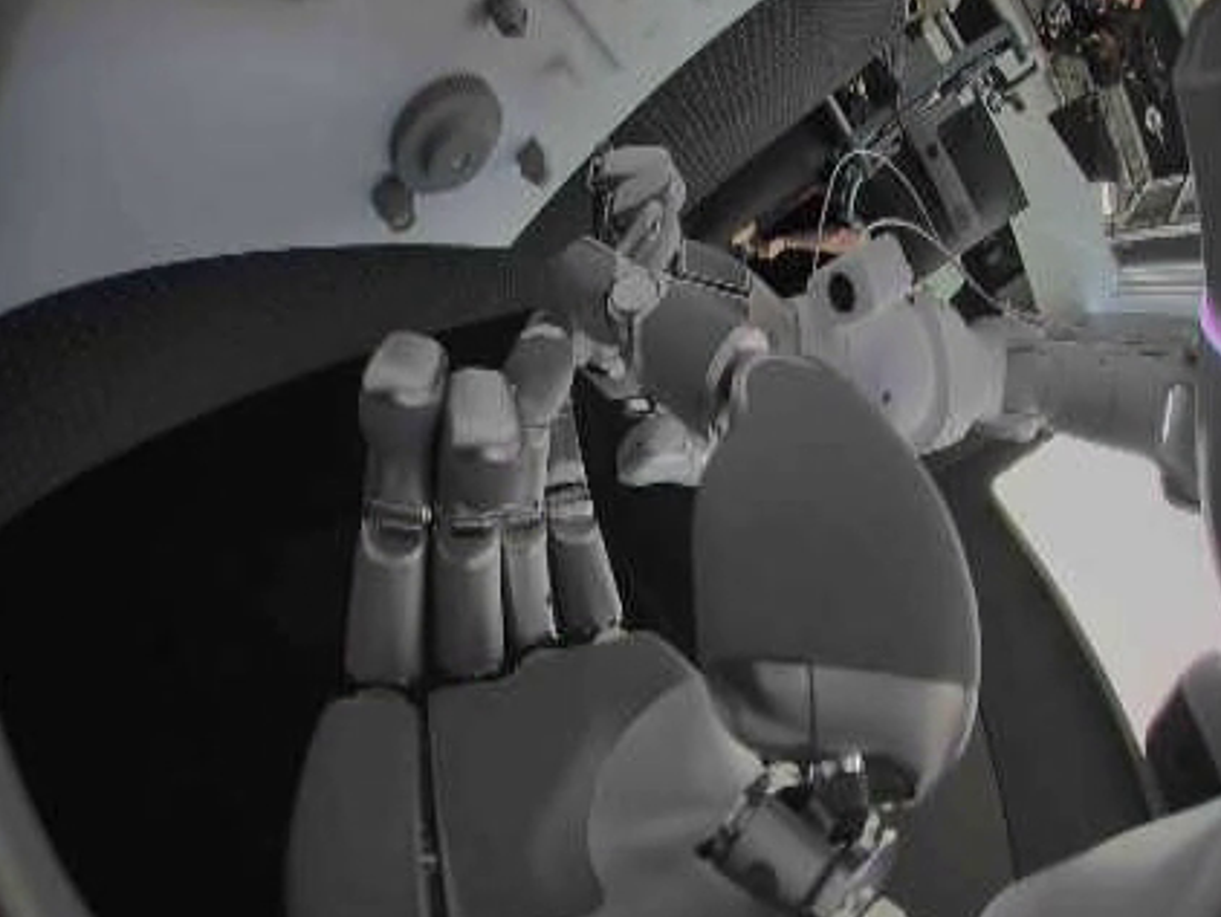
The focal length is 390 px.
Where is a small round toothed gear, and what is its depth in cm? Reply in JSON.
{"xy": [447, 137], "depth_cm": 15.7}
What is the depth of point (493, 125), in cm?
17.2
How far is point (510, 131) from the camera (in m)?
0.21
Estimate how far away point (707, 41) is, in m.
0.24
